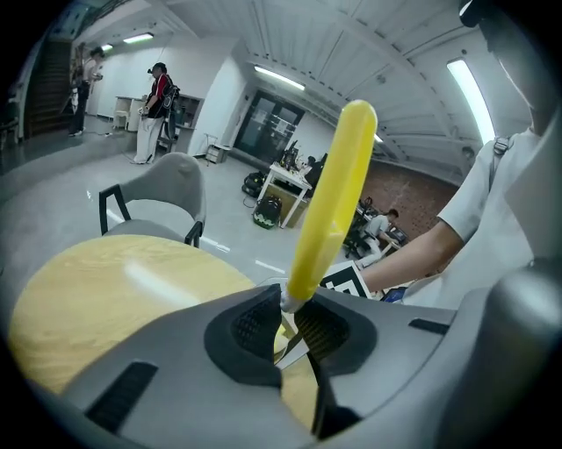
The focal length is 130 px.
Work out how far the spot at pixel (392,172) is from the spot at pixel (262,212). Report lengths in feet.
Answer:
around 14.3 feet
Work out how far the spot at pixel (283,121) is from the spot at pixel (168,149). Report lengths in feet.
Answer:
around 12.2 feet
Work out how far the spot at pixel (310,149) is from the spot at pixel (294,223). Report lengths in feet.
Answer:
around 11.7 feet
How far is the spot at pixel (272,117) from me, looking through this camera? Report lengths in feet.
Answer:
around 13.0 feet
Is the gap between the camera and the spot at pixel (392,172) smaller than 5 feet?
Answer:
no
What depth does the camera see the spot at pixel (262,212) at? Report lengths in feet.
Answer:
around 5.9 feet
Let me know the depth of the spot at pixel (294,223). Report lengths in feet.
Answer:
around 7.3 feet
